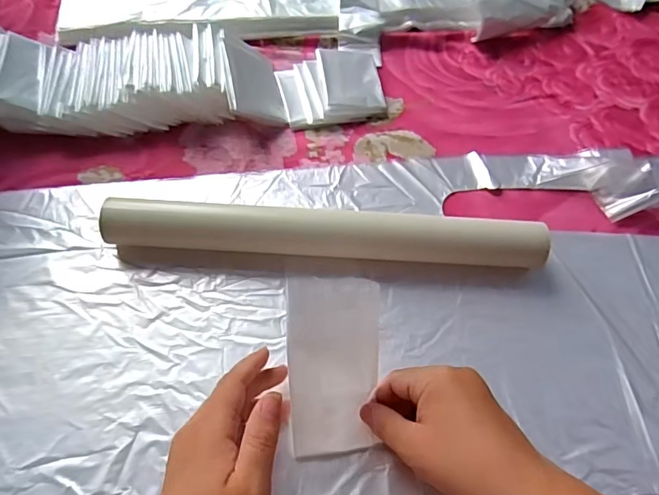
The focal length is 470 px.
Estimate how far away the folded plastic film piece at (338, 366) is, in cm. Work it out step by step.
Endpoints: (333, 277), (333, 454)
Real size ≈ 11.6 cm
Apparent size = 454 - 277 = 177 px
Depth = focal length · real size / apparent size = 470 · 11.6 / 177 = 30.8 cm
